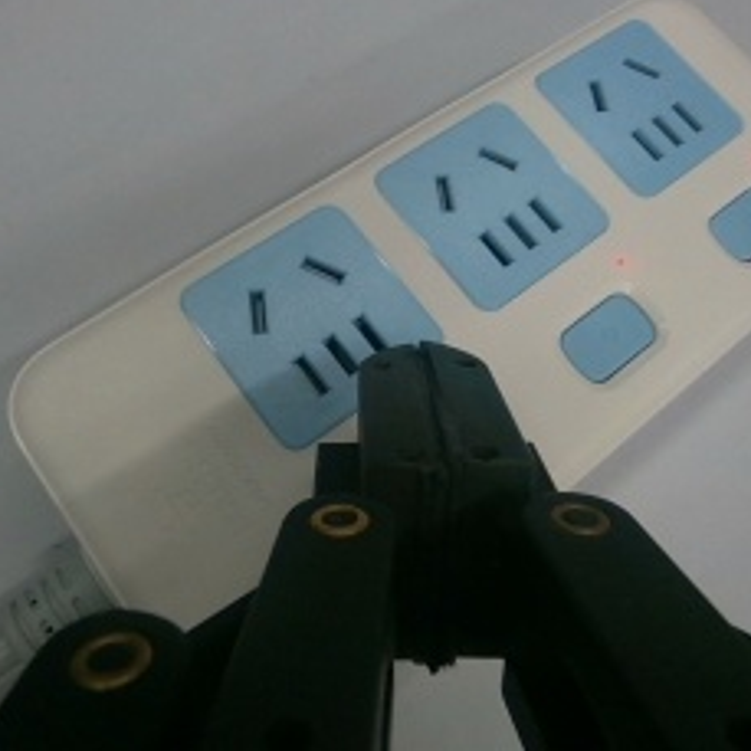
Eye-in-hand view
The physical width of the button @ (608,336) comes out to 1.2 cm.
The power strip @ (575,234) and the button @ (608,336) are 2.0 cm apart.
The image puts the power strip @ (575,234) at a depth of 13.3 cm.
